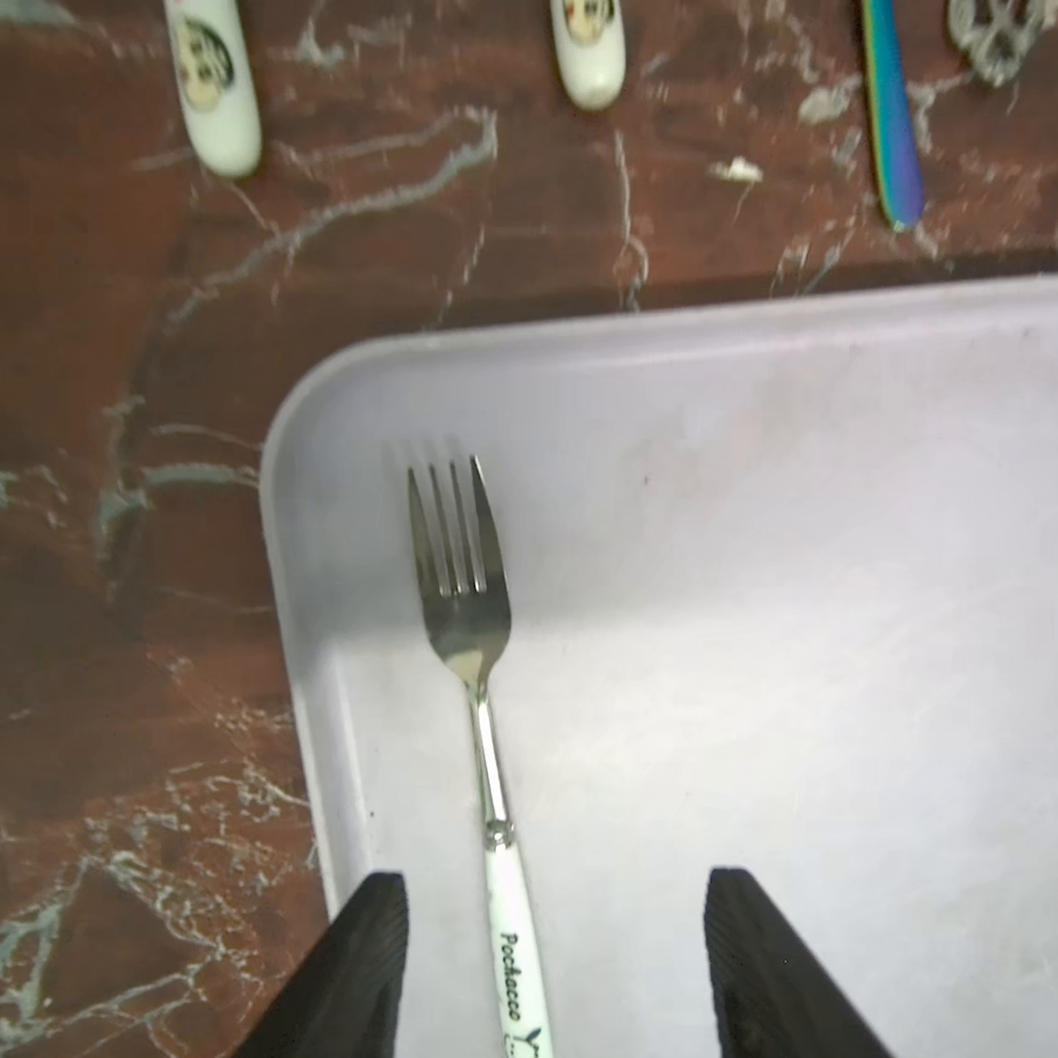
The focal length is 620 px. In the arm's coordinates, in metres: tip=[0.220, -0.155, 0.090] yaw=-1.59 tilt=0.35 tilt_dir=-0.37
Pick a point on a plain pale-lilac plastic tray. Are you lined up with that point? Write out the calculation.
Plain pale-lilac plastic tray: at (1009, 666)
Spot straight below the gripper: (521, 699)
Error right in the picture ≈ 0.146 m
Error up in the picture ≈ 0.004 m
Picture right, in the arm's axes = (cos(yaw), sin(yaw)) = (cos(-1.59), sin(-1.59)) = (-0.019, -1.000)
Picture up, in the arm's axes = (-sin(yaw), cos(yaw)) = (1.000, -0.019)
Move = error right * picture right + error up * picture up = 0.146 * (-0.019, -1.000) + 0.004 * (1.000, -0.019) = (0.001, -0.146) m
Goal = tip + move = (0.220, -0.155) + (0.001, -0.146) = (0.221, -0.301) m
Length of the move = sqrt(0.001^2 + (-0.146)^2) = 0.146 m
Lined up (within 0.02 m)? 0.146 >= 0.02, so no
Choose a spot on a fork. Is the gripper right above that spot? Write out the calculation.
Fork: at (463, 609)
Spot straight below the gripper: (521, 699)
Error right in the picture ≈ -0.015 m
Error up in the picture ≈ 0.025 m
Picture right, in the arm's axes = (cos(yaw), sin(yaw)) = (cos(-1.59), sin(-1.59)) = (-0.019, -1.000)
Picture up, in the arm's axes = (-sin(yaw), cos(yaw)) = (1.000, -0.019)
Move = error right * picture right + error up * picture up = -0.015 * (-0.019, -1.000) + 0.025 * (1.000, -0.019) = (0.025, 0.015) m
Goal = tip + move = (0.220, -0.155) + (0.025, 0.015) = (0.245, -0.140) m
Length of the move = sqrt(0.025^2 + 0.015^2) = 0.029 m
Lined up (within 0.02 m)? 0.029 >= 0.02, so no
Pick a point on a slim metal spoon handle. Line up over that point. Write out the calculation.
Slim metal spoon handle: at (896, 124)
Spot straight below the gripper: (521, 699)
Error right in the picture ≈ 0.098 m
Error up in the picture ≈ 0.143 m
Picture right, in the arm's axes = (cos(yaw), sin(yaw)) = (cos(-1.59), sin(-1.59)) = (-0.019, -1.000)
Picture up, in the arm's axes = (-sin(yaw), cos(yaw)) = (1.000, -0.019)
Move = error right * picture right + error up * picture up = 0.098 * (-0.019, -1.000) + 0.143 * (1.000, -0.019) = (0.141, -0.101) m
Goal = tip + move = (0.220, -0.155) + (0.141, -0.101) = (0.361, -0.256) m
Length of the move = sqrt(0.141^2 + (-0.101)^2) = 0.173 m
Lined up before moving (within 0.02 m)? 0.173 >= 0.02, so no
